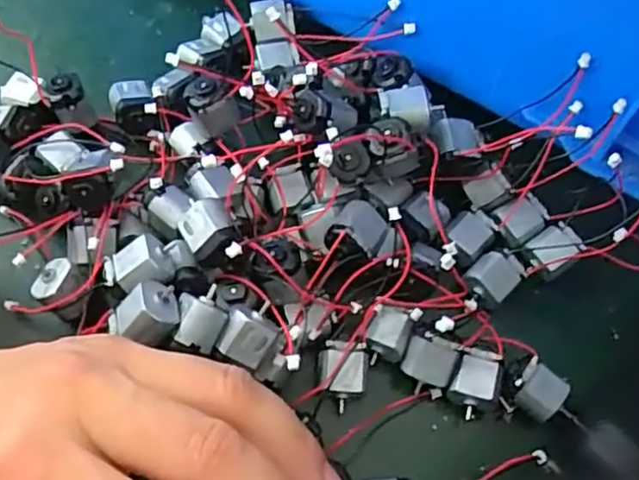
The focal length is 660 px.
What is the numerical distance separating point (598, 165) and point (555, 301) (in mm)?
62

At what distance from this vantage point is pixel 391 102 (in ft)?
0.88

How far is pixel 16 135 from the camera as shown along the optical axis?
0.922ft

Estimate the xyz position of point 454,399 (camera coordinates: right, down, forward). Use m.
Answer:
(0.052, 0.062, 0.260)

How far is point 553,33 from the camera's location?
0.848 ft

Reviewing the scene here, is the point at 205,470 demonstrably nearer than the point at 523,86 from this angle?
Yes

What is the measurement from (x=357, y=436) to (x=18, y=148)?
0.18m

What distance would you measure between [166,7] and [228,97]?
0.337 ft

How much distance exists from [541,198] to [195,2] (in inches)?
7.74

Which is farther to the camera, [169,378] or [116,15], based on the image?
[116,15]

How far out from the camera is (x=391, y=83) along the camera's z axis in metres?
0.28

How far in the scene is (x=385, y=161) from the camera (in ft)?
0.84

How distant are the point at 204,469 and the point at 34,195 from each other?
0.554ft

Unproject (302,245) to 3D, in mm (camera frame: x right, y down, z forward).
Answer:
(-7, 2, 270)

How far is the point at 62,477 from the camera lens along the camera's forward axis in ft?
0.47

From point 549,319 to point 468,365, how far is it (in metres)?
0.06

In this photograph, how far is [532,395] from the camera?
260 mm

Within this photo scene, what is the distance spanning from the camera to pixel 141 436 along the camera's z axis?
15.2cm

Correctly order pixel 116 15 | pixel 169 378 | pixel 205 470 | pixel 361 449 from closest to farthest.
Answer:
pixel 205 470 < pixel 169 378 < pixel 361 449 < pixel 116 15

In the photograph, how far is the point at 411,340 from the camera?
0.855 ft

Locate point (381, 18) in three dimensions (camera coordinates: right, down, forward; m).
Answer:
(0.027, -0.096, 0.289)

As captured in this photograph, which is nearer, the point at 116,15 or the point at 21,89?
the point at 21,89

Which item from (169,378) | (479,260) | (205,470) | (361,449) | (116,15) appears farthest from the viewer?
(116,15)
